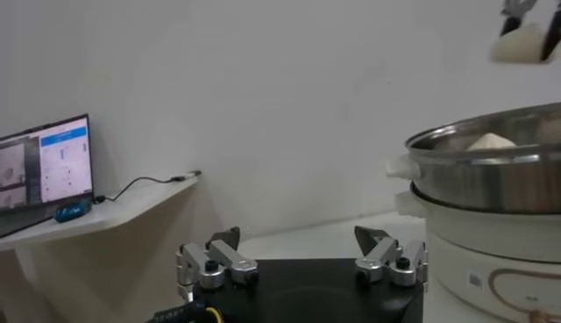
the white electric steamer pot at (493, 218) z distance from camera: 31.3 cm.
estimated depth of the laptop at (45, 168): 81.1 cm.
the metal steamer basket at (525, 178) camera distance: 28.3 cm.
